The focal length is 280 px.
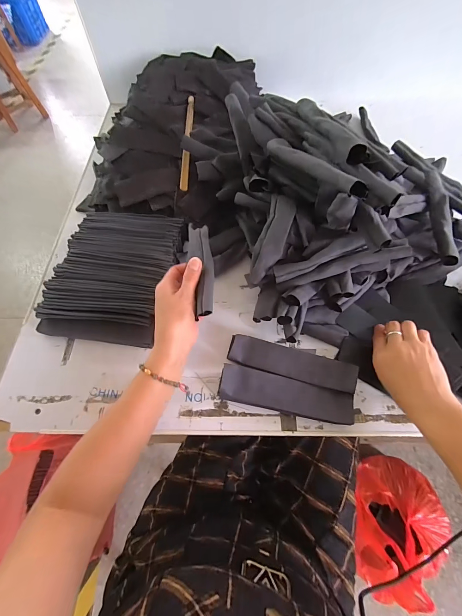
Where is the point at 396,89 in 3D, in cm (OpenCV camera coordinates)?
(46.0, -61.0, 78.0)

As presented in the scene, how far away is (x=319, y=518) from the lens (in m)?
0.451

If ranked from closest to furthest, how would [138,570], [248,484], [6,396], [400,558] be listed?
[138,570] < [6,396] < [248,484] < [400,558]

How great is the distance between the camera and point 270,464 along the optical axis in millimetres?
513

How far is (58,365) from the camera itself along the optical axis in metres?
0.437

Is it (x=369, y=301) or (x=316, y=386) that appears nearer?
(x=316, y=386)

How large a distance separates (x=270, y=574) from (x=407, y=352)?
1.054 ft

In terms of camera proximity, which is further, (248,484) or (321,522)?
(248,484)

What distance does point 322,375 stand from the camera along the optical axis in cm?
40.9

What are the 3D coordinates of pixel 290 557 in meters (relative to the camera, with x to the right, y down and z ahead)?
(0.084, 0.354, 0.397)

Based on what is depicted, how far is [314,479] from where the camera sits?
47.2 cm

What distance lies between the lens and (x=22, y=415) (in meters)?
0.405

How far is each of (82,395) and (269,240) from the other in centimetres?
36.3

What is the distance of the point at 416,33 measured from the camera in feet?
2.293

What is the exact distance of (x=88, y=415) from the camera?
0.406m

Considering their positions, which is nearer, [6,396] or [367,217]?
[367,217]

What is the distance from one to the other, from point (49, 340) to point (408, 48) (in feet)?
3.536

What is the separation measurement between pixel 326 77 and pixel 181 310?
89.4 centimetres

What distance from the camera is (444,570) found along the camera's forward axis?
913mm

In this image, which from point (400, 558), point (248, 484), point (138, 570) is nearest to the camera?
point (138, 570)

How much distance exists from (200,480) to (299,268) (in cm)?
38.6

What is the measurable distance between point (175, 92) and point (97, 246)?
1.332 feet

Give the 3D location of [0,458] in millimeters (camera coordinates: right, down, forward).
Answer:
(-986, 644, 1199)
